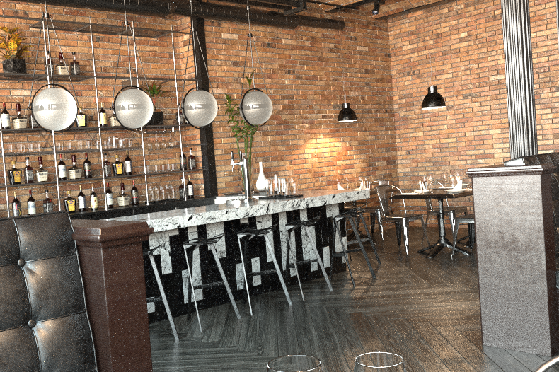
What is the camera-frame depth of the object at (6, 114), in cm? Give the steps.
Edges: (4, 103), (6, 129)
Actual span parallel to the image plane ≈ 27.2 cm
Span in the image = √((6 − 4)² + (129 − 103)²) = 26 px
Focal length ≈ 630 px
Depth = focal length × actual span ÷ span in the image = 630 × 27.2 ÷ 26 = 659.1 cm
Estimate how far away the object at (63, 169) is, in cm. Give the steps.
Edges: (61, 153), (62, 181)
Actual span parallel to the image plane ≈ 30.0 cm
Span in the image = √((62 − 61)² + (181 − 153)²) = 28 px
Depth = focal length × actual span ÷ span in the image = 630 × 30.0 ÷ 28 = 675.0 cm
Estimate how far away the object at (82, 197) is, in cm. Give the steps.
Edges: (80, 186), (83, 211)
Actual span parallel to the image plane ≈ 28.9 cm
Span in the image = √((83 − 80)² + (211 − 186)²) = 25 px
Depth = focal length × actual span ÷ span in the image = 630 × 28.9 ÷ 25 = 728.3 cm
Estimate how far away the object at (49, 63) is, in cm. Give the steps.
Edges: (48, 51), (50, 74)
Actual span parallel to the image plane ≈ 24.7 cm
Span in the image = √((50 − 48)² + (74 − 51)²) = 23 px
Depth = focal length × actual span ÷ span in the image = 630 × 24.7 ÷ 23 = 676.6 cm
